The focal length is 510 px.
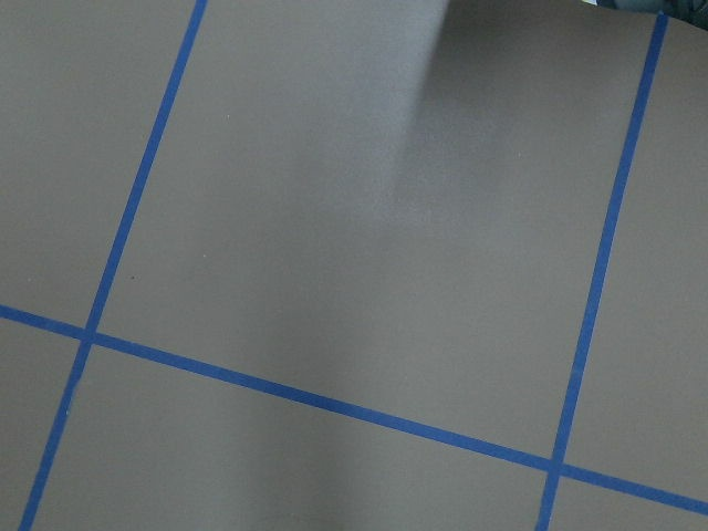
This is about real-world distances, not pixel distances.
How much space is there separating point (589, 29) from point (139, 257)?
1.456ft

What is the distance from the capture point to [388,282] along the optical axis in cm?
43.3

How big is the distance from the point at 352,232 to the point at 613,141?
0.792 ft

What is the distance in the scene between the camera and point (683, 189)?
1.441 feet

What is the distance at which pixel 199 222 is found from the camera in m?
0.440

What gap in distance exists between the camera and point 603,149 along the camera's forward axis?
44.4 centimetres

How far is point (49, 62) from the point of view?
456 mm

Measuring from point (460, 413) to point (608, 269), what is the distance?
175 millimetres

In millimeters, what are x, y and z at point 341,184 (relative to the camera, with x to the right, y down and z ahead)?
(-11, -69, 442)

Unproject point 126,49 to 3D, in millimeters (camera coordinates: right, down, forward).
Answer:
(-204, -192, 457)

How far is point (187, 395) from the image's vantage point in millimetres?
424

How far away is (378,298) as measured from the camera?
432mm

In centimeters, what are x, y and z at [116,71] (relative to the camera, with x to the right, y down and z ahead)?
(-21.2, -17.2, 45.5)

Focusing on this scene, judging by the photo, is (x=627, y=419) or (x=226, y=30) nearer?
(x=627, y=419)

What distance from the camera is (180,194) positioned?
1.452 feet

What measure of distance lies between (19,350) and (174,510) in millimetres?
187

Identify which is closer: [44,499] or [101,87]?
[44,499]

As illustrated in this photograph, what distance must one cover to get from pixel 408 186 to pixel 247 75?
0.174m

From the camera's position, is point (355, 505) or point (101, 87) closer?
point (355, 505)

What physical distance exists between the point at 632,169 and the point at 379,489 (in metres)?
0.345

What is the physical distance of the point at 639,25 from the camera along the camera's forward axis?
455 millimetres
